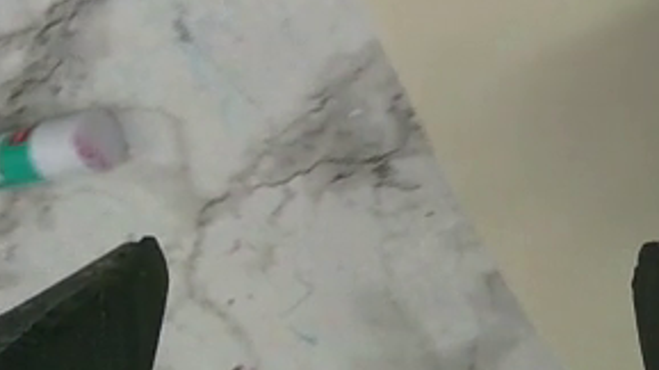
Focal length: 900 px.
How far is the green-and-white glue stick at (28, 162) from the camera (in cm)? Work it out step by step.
True size ≈ 1.8 cm
Edges: (22, 128), (33, 184)
Size in the image = √((33 − 22)² + (184 − 128)²) = 57 px
Depth = focal length × true size / size in the image = 900 × 1.8 / 57 = 28.4 cm
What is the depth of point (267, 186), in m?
0.275
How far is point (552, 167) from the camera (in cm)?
23.5
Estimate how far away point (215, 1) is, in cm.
25.7
